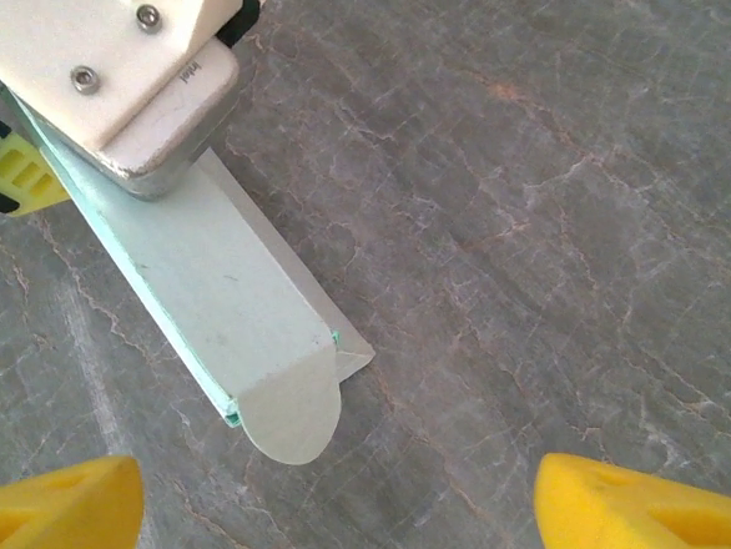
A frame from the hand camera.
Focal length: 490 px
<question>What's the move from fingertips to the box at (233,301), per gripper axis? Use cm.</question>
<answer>left by 2.8 centimetres, up by 1.4 centimetres, forward by 4.8 centimetres</answer>
